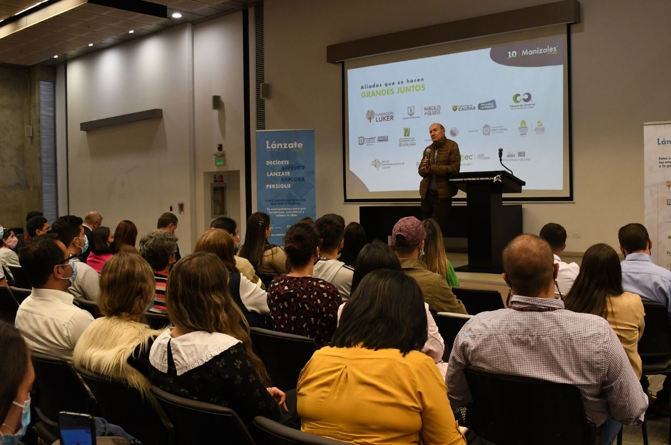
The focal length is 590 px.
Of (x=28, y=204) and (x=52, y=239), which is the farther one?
(x=28, y=204)

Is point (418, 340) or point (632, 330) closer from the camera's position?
point (418, 340)

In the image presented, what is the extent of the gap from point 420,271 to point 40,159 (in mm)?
13930

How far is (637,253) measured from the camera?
11.3ft

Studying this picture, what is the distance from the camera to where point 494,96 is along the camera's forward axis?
7840mm

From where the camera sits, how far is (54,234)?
4.13m

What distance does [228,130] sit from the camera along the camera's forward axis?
11070mm

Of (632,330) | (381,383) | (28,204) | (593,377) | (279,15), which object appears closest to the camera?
(381,383)

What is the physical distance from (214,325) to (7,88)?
1477 cm

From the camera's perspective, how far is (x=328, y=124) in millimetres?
9648

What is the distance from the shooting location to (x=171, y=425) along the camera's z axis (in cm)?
202

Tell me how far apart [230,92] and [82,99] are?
5123 mm

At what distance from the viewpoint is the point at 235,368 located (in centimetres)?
182

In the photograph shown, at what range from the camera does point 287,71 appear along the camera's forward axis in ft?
33.3

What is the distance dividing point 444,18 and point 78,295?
639 centimetres

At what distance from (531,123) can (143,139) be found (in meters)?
8.32

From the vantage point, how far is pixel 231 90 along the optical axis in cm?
1102

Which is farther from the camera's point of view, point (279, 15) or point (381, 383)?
point (279, 15)

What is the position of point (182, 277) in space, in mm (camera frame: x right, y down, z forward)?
(-508, 184, 1963)

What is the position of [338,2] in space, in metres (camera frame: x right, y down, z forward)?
(0.05, -3.51, 9.43)

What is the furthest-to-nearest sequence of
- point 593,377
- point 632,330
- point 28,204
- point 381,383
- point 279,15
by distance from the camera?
point 28,204, point 279,15, point 632,330, point 593,377, point 381,383

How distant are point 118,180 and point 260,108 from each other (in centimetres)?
457

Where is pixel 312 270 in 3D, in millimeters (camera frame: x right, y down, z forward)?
(-121, 257, 3133)
